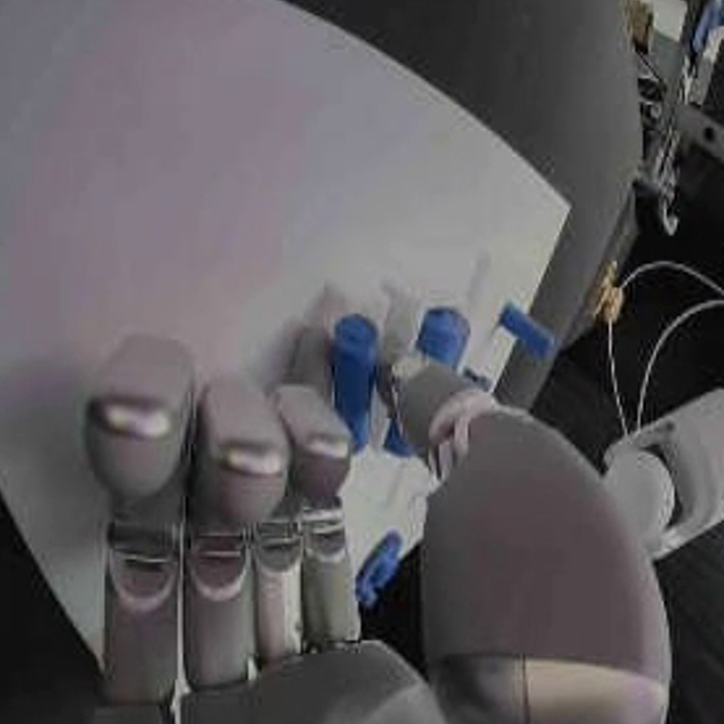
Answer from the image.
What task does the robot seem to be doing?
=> Handling or grasping blue pegs.
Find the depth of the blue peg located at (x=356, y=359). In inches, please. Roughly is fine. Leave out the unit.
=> 5
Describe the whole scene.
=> A grey robotic hand with rounded fingertips and a large thumb is held over a pale, flat surface with a curved edge. Several blue peg-like pieces are near the hand, some of them standing up. Around the surface are dark areas, with thin white wires and a pale mechanical part on the right.
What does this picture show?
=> A grey robot hand reaches over a pale board or sheet with several blue pegs around its thumb and fingers.
